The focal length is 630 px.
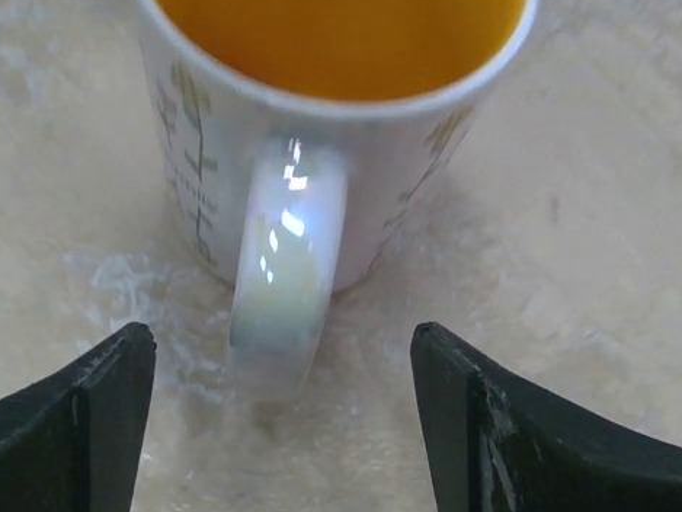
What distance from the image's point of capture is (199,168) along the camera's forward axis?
151 mm

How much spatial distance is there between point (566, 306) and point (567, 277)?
0.012 m

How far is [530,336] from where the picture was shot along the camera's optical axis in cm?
23.6

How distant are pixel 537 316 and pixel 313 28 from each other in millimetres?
130

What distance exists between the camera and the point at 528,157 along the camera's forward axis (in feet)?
0.870

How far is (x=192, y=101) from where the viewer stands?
126 mm

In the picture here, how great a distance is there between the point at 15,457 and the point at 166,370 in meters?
0.140

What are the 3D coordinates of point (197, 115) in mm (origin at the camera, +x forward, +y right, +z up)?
(130, -30, 29)

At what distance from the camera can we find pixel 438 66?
175 mm

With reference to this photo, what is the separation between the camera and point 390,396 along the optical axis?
220mm

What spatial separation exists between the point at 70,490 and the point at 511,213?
0.203 meters

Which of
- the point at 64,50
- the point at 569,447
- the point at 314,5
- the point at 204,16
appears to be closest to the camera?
the point at 569,447

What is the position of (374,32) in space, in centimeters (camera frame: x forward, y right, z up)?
(19.9, 1.0, 6.9)

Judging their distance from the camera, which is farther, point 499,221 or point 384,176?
point 499,221

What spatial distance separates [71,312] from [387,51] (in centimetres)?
13.6

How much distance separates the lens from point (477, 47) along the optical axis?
0.489ft

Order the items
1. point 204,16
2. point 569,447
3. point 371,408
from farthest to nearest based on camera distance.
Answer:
point 371,408 → point 204,16 → point 569,447

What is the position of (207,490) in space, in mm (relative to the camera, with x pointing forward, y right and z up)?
(198, -43, -75)

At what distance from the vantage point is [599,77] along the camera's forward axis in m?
0.287

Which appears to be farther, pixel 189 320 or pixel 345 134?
pixel 189 320

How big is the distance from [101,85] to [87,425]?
0.185m

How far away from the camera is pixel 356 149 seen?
124mm

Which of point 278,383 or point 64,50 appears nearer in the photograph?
point 278,383
